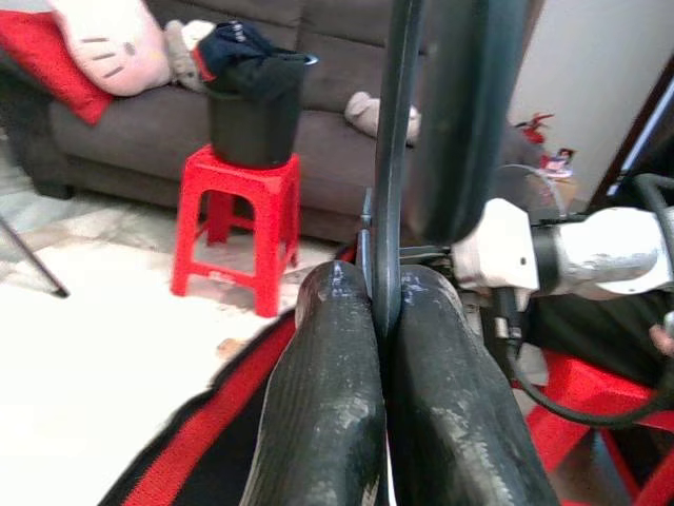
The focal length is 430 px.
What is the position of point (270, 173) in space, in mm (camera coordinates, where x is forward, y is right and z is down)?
(1102, -174, -200)

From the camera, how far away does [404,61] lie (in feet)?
0.264

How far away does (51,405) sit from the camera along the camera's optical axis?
0.897 meters

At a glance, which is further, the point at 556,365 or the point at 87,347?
the point at 87,347

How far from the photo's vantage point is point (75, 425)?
87.2cm

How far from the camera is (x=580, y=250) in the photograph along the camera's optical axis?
26.5 centimetres

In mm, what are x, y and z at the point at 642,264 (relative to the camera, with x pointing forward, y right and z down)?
(266, 193, 8)

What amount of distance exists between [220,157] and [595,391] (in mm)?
965

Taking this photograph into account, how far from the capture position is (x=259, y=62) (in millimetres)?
939

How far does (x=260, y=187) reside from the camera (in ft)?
3.534

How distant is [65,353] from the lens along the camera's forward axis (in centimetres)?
99.9

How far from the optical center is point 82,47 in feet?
4.053

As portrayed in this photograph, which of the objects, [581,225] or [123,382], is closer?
[581,225]

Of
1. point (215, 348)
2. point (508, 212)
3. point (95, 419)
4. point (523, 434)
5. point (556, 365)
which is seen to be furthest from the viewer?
point (215, 348)

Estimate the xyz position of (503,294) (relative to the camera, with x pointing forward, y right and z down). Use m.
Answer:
(0.250, 0.099, 0.026)

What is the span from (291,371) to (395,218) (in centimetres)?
3.5

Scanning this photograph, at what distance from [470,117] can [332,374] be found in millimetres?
66

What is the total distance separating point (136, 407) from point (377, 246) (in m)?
1.014

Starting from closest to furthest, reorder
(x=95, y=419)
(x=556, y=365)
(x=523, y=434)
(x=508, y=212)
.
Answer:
(x=523, y=434), (x=508, y=212), (x=556, y=365), (x=95, y=419)

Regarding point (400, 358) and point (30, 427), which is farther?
point (30, 427)

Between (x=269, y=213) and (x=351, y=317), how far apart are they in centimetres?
105.7

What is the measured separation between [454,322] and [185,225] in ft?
3.768

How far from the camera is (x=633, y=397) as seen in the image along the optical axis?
699 mm
